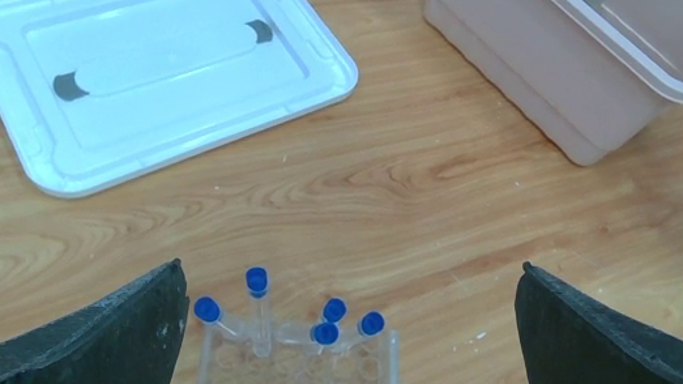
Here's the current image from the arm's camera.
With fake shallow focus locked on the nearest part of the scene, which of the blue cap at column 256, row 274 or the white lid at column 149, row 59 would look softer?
the white lid

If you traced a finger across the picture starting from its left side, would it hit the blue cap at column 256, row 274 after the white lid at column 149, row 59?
yes

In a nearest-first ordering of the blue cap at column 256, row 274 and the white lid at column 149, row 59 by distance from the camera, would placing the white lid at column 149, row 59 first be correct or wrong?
wrong

